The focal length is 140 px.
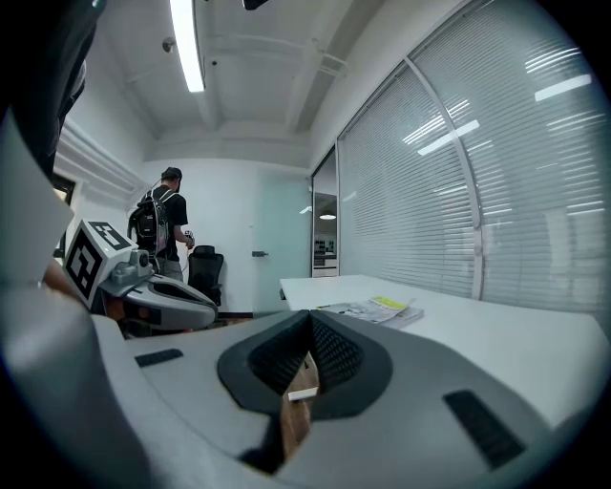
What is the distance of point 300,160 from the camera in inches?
90.81

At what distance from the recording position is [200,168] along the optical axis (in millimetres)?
1827

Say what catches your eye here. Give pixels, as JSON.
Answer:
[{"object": "black backpack", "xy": [161, 229]}]

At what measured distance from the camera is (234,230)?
1.963m

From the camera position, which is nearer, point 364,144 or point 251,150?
point 364,144

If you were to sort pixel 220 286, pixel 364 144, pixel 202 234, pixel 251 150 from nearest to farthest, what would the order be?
pixel 364 144, pixel 220 286, pixel 202 234, pixel 251 150

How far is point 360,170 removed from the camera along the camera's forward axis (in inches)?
43.39

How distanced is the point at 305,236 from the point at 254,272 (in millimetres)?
951

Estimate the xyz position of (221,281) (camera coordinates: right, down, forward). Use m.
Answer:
(-1.258, 0.573, 1.868)

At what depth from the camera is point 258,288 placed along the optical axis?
6.577 feet

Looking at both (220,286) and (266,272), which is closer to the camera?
(220,286)

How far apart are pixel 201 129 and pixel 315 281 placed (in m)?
3.123

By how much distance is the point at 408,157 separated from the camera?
26.06 inches

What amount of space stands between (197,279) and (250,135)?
2.450 metres

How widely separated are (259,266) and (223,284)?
1.920ft

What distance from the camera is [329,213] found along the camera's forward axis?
274.7cm

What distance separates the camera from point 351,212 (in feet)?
4.005

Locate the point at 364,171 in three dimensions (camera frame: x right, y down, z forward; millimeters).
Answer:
(456, -570, 1057)
